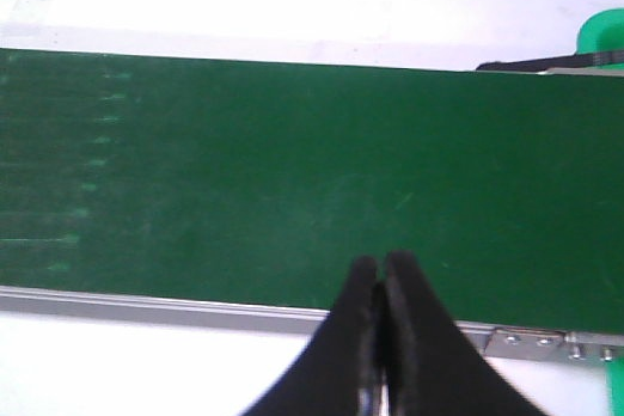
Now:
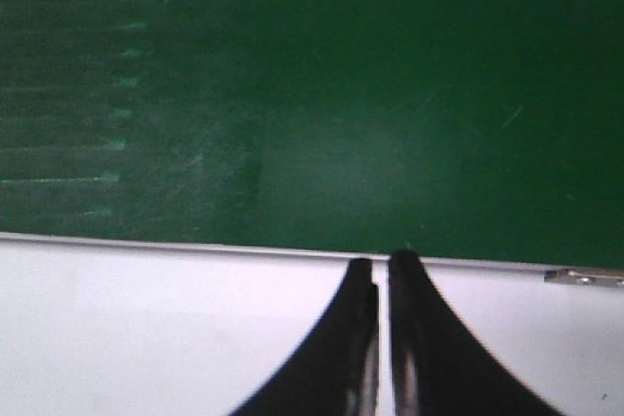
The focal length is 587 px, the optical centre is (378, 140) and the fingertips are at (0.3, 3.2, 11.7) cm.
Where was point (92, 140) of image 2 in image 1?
[60, 208]
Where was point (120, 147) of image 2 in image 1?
[83, 214]
